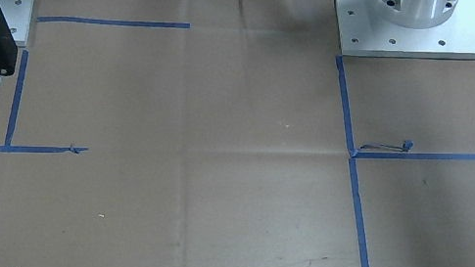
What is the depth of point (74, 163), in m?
0.953
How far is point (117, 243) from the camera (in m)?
0.898
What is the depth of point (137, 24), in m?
1.090
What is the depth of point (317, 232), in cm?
91.9
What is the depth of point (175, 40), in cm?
108.0
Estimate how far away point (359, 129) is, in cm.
100.3
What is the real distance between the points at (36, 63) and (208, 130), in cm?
29.0
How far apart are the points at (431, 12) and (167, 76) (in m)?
0.431
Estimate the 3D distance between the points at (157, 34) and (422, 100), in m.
0.427
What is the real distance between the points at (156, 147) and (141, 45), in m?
0.189
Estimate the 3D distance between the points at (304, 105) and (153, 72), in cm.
23.4
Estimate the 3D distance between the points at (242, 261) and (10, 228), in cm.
30.9
